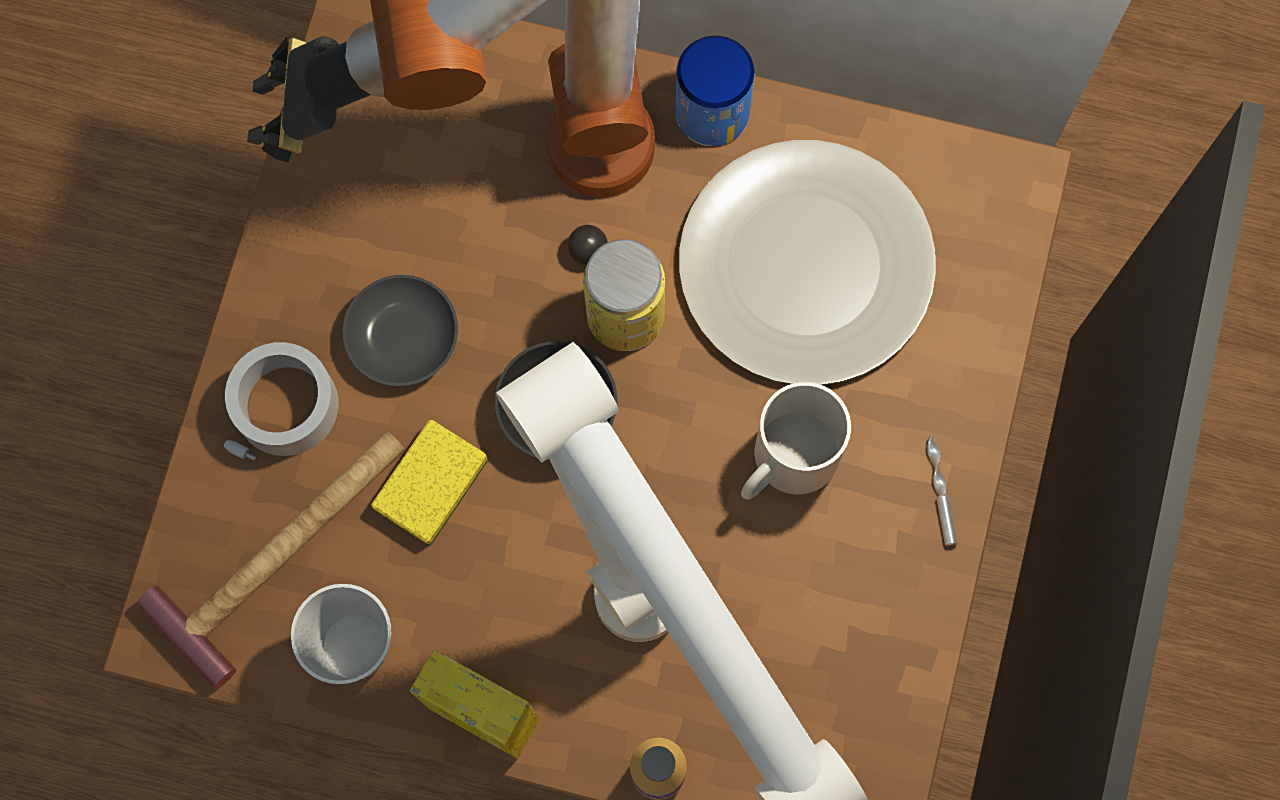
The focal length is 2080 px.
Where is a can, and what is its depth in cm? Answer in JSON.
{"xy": [714, 90], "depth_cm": 196.9}
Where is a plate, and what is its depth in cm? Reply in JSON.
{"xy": [807, 262], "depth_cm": 203.9}
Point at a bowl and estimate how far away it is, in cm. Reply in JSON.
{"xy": [400, 330], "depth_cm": 202.5}
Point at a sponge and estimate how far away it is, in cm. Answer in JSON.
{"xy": [429, 482], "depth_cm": 196.8}
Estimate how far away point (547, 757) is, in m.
1.931
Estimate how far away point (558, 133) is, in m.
2.040
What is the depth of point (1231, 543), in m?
2.612
